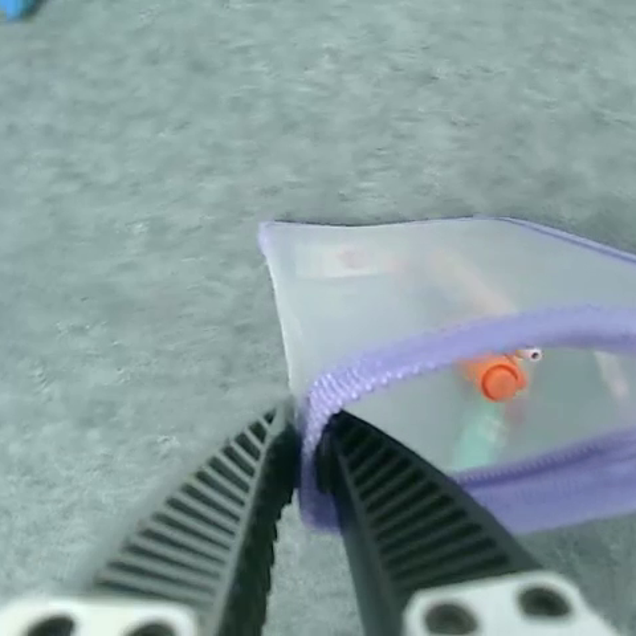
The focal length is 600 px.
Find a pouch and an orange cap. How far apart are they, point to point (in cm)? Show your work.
Pouch: pixel (579, 378), depth ≈ 30.5 cm
Orange cap: pixel (500, 378), depth ≈ 28.8 cm
Difference across the image ≈ 4.5 cm
Depth difference = 30.5 - 28.8 = 1.7 cm
Total distance = √(difference across the image² + depth difference²) = √(4.5² + 1.7²) = 4.8 cm
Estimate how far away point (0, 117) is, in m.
0.33
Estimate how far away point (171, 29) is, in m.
0.34
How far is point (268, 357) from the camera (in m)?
0.30
